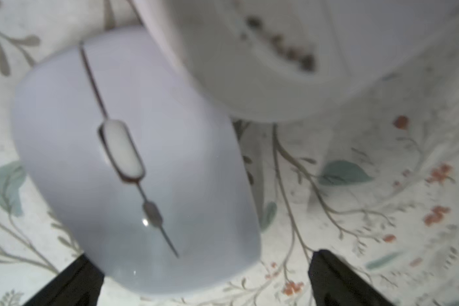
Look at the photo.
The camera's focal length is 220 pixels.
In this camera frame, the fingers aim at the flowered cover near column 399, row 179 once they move up.
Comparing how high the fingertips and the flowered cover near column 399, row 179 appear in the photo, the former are lower.
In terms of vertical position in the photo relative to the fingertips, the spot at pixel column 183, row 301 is further down.
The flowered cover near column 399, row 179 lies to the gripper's right.
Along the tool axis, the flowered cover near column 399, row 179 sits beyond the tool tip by 26mm.
